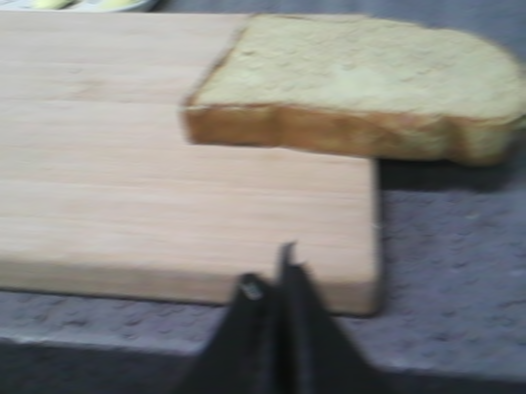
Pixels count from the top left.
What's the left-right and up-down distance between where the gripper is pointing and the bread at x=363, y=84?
About 39 millimeters right and 10 millimeters up.
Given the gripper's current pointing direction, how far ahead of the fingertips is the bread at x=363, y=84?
152 millimeters.
